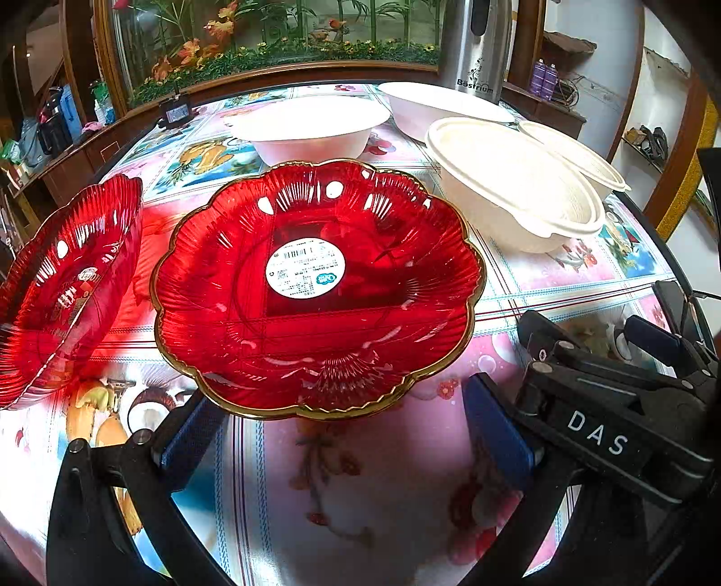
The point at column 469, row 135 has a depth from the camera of 7.6 inches.
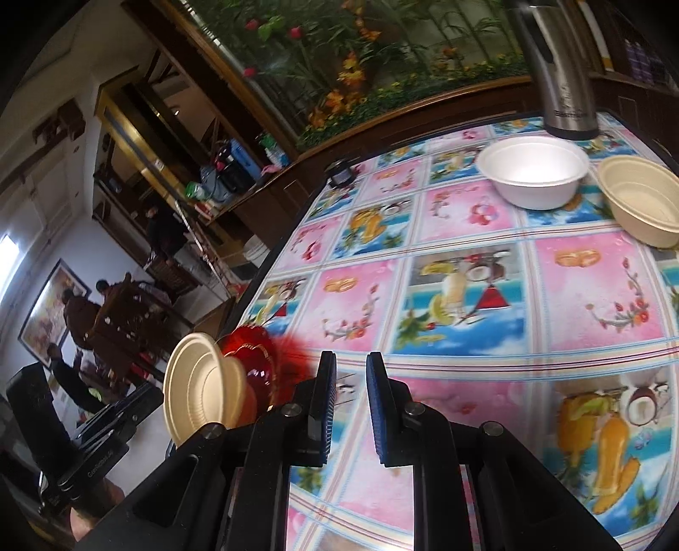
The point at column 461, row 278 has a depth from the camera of 9.8 inches.
